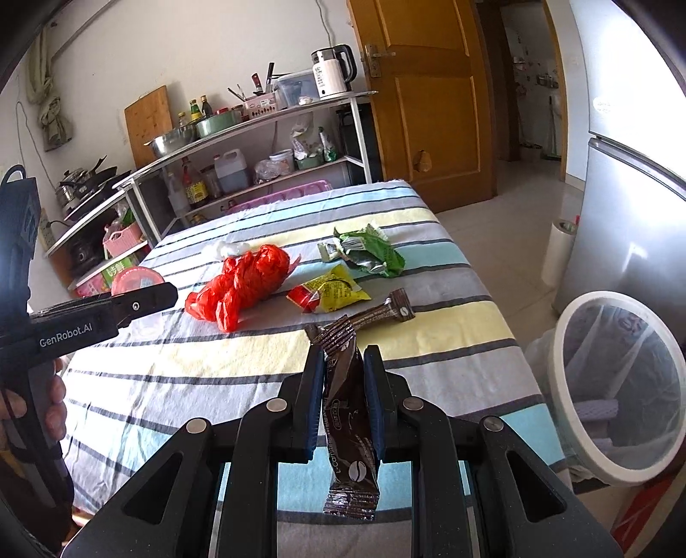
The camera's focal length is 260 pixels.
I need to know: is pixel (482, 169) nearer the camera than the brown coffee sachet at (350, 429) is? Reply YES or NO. NO
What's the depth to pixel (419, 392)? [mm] Its depth is about 158 mm.
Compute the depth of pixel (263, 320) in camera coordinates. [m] Somewhere near 0.245 m.
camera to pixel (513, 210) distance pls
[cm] 134.1 cm or so.
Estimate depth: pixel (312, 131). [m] The depth is 1.195 m.
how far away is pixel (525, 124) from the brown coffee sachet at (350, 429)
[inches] Around 138.0 in.
